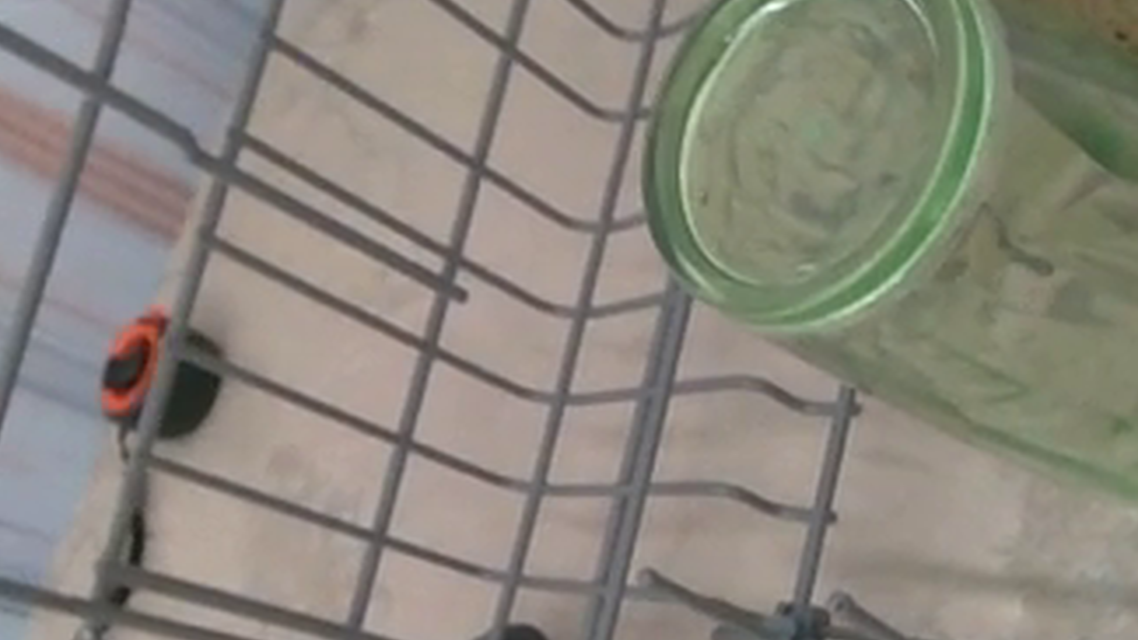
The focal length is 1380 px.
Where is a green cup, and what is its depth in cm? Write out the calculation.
Position in the image: (1006, 218)
Edge pixels: (918, 415), (1110, 45)
Size in the image = sqrt((1110 - 918)**2 + (415 - 45)**2) = 417 px
Real size ~ 6.4 cm
Depth = focal length * real size / size in the image = 1380 * 6.4 / 417 = 21.2 cm
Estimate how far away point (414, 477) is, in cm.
52.3
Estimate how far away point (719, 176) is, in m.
0.219
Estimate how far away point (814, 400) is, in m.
0.406
